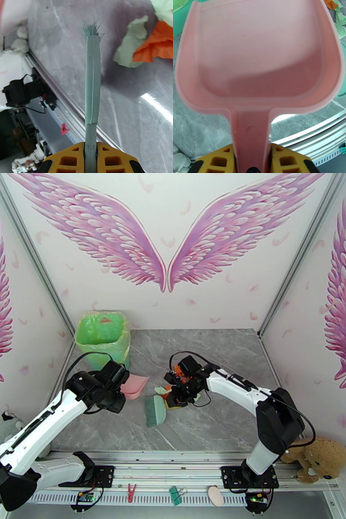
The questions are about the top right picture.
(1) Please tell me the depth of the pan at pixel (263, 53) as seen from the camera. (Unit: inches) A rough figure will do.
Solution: 4 inches
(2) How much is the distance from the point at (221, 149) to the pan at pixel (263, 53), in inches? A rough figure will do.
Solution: 3 inches
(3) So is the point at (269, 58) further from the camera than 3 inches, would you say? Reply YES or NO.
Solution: YES
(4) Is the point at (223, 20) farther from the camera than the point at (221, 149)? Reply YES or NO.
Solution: YES
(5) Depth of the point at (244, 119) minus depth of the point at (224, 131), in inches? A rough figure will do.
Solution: -8 inches
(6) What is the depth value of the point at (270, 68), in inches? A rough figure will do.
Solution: 4 inches
